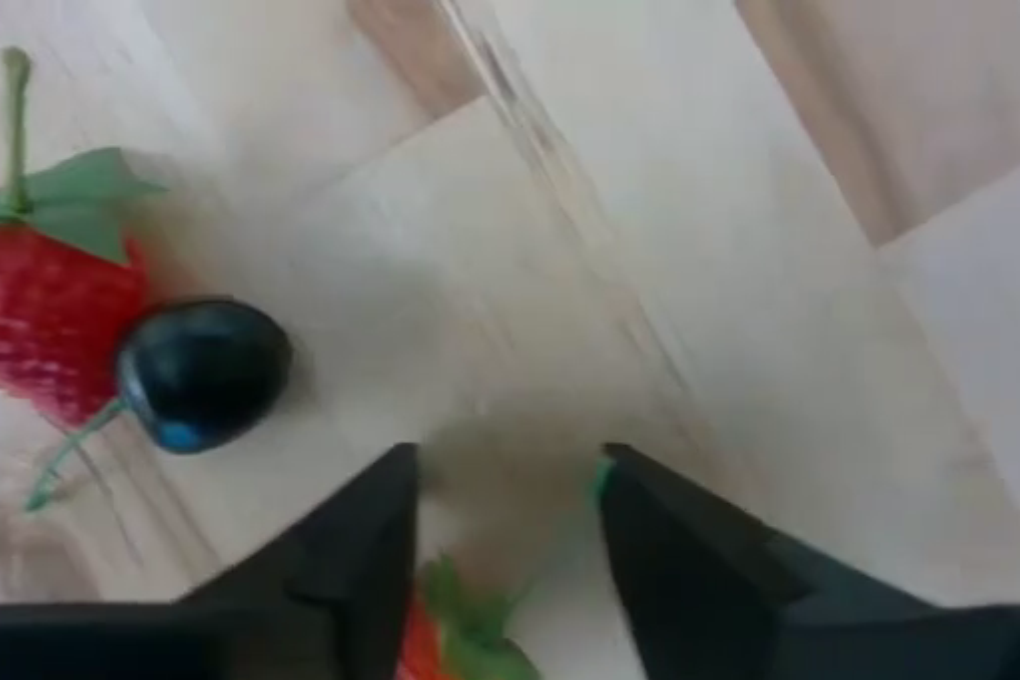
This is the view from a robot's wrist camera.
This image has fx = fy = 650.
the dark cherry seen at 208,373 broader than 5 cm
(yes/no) no
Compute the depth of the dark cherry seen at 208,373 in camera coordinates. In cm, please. approx. 9.1 cm
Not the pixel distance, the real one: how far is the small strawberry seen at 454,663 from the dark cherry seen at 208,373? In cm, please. approx. 6.2 cm
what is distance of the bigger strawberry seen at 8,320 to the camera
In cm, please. approx. 8.8 cm
